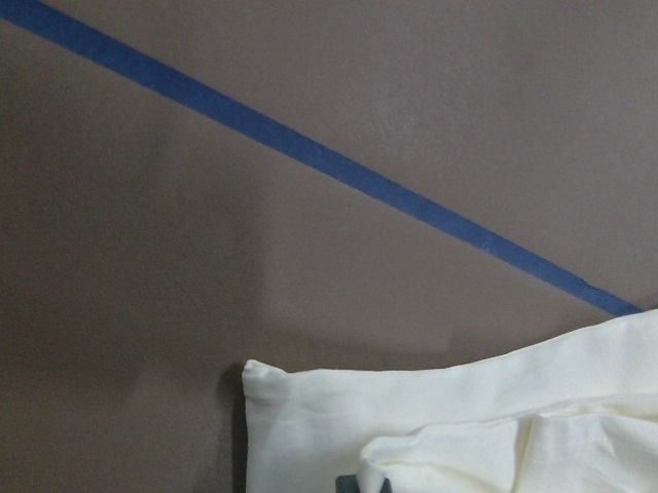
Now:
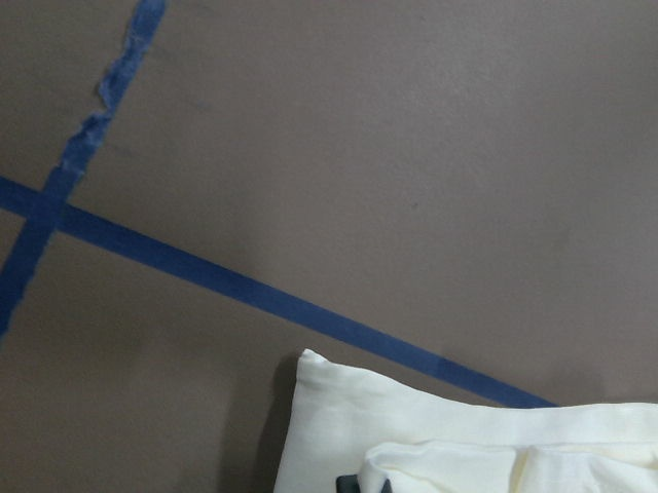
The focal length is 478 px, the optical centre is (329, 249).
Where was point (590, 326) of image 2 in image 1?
[556, 160]
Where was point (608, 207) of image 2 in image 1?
[580, 32]
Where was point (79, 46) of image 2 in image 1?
out of view
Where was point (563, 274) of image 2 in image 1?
[528, 100]
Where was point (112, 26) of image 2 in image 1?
out of view
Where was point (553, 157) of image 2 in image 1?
out of view
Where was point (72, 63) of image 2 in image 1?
out of view
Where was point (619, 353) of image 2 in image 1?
[587, 195]
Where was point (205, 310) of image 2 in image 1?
[93, 86]
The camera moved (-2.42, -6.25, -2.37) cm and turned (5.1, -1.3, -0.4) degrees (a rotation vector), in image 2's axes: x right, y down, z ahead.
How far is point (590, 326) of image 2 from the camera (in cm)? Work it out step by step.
Match in image 1: (556, 160)
Lens distortion: small
With the camera's turn undone = (556, 160) rotated by (-5.1, 1.3, 0.4) degrees = (567, 204)
Shift in y = 204 - 326 = -122 px
Pixels from centre = 204 - 249 = -45 px
Depth = (focal length × move down - pixels from centre × move ahead) / shift = (478 × (-6.25) - (-45) × (-2.37)) / (-122) = (-2987.5 - 106.65) / (-122) = -3094.15 / (-122) = 25.4 cm
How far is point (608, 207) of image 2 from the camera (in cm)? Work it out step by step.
Match in image 1: (580, 32)
Lens distortion: small
With the camera's turn undone = (580, 32) rotated by (-5.1, 1.3, 0.4) degrees = (586, 81)
Shift in y = 81 - 207 = -126 px
Pixels from centre = 81 - 249 = -168 px
Depth = (focal length × move down - pixels from centre × move ahead) / shift = (478 × (-6.25) - (-168) × (-2.37)) / (-126) = (-2987.5 - 398.16) / (-126) = -3385.66 / (-126) = 26.9 cm
